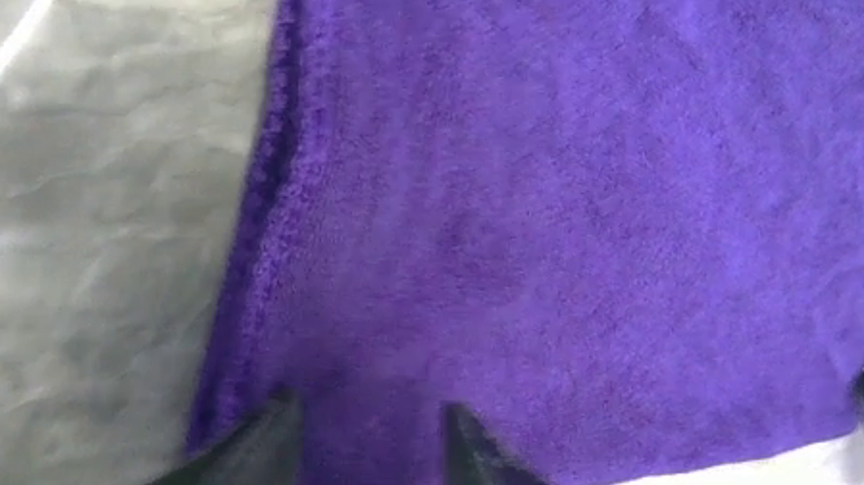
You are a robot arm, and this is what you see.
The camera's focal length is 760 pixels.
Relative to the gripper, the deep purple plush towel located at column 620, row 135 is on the right.
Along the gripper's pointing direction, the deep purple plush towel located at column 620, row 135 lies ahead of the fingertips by 0.07 metres.
